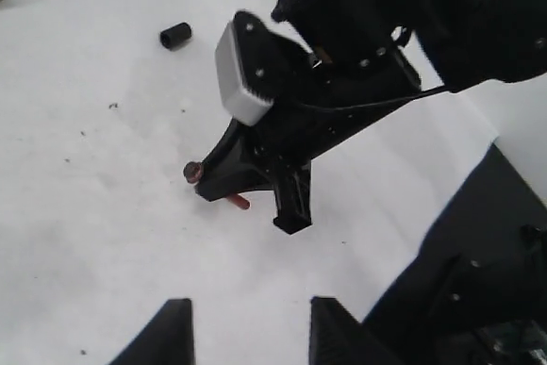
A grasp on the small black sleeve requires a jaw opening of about 2.5 cm.
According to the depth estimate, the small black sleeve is 48.5 cm from the camera.
